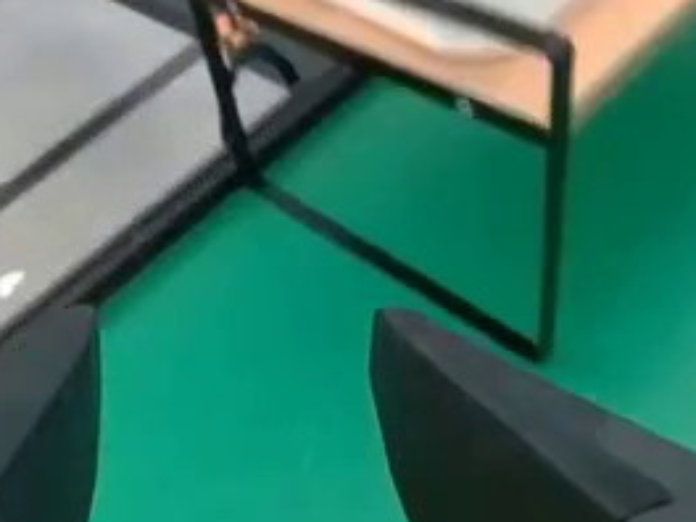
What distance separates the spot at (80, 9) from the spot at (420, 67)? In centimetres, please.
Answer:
219.0
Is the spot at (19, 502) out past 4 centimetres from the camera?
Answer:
Yes.
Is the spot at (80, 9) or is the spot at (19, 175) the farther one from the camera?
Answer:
spot at (80, 9)
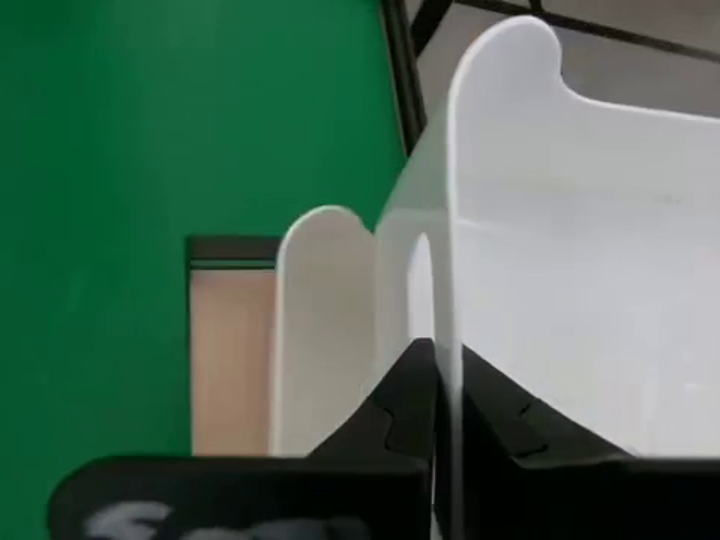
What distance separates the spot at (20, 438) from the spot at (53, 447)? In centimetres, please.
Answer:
2.0
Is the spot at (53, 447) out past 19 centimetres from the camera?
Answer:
Yes.
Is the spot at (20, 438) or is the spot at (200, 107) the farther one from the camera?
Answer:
spot at (200, 107)
